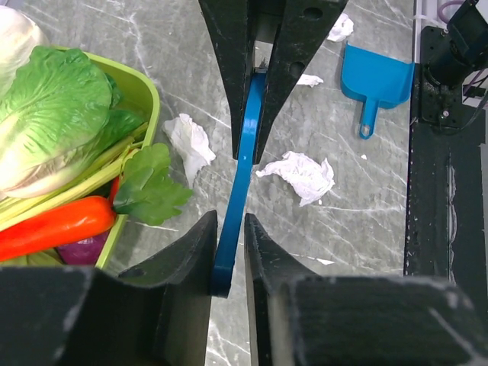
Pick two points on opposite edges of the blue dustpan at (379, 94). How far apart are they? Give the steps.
Physical span ≈ 10.9 cm
Endpoints: (341, 89), (406, 99)
Span in pixels = √((406 − 341)² + (99 − 89)²) = 66 px
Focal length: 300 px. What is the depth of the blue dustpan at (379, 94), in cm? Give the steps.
Depth = focal length × physical span / span in pixels = 300 × 10.9 / 66 = 49.5 cm
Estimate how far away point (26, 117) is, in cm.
29.5
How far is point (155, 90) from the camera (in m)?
0.399
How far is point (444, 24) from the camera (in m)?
0.554
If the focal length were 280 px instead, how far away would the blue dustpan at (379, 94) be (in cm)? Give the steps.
Depth = focal length × physical span / span in pixels = 280 × 10.9 / 66 = 46.2 cm
